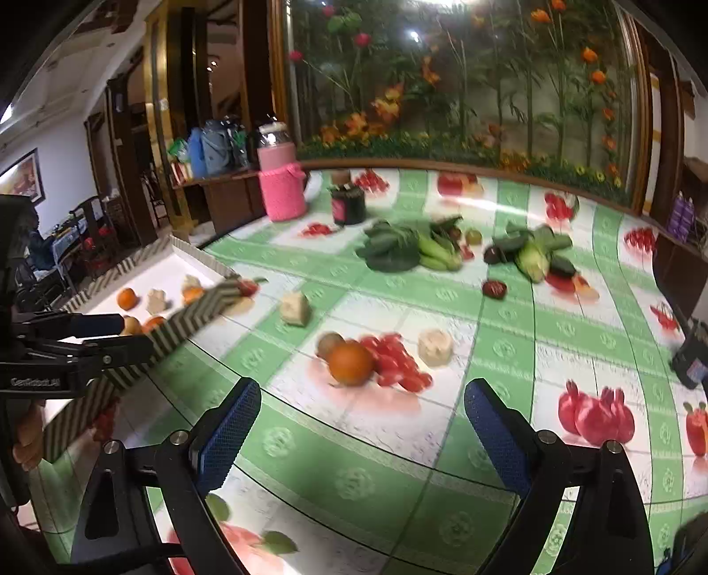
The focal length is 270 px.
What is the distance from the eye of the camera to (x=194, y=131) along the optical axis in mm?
1224

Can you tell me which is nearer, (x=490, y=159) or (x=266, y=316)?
(x=266, y=316)

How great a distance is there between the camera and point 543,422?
148 mm

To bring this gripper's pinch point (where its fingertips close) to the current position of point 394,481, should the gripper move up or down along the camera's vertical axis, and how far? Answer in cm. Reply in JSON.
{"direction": "down", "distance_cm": 6.6}

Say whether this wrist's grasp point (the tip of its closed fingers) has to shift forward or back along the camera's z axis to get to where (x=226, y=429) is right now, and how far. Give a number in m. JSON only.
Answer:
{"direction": "back", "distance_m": 0.055}

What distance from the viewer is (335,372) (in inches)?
7.04

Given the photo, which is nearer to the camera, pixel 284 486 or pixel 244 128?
pixel 284 486

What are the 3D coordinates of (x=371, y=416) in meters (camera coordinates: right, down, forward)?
(0.007, 0.075, 0.171)

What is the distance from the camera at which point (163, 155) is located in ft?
4.820

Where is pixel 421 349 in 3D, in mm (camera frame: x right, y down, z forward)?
(46, 34, 202)

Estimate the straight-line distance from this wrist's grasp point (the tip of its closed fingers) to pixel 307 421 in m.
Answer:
0.070

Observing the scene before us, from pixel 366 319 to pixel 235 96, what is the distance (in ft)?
6.678

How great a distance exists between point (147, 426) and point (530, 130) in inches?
55.98

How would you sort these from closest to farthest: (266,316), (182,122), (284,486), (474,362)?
(284,486)
(474,362)
(266,316)
(182,122)

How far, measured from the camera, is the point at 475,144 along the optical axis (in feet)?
3.177

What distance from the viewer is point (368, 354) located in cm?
18.7

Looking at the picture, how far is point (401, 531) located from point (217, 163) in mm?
1719

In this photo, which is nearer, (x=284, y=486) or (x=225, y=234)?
(x=284, y=486)

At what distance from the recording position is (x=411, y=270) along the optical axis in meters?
0.310

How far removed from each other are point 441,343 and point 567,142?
126.6 cm

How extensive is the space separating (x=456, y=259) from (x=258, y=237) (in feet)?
1.046

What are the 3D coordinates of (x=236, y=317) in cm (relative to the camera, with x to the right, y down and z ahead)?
(-12.9, 1.3, 26.1)

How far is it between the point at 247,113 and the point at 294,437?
5.411 feet

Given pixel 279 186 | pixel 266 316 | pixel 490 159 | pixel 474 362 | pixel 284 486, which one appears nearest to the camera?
pixel 284 486

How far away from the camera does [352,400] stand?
183 mm

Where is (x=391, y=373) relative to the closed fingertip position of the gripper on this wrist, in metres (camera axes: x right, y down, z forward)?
(0.022, 0.015, 0.069)

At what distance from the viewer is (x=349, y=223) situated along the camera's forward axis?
16.91 inches
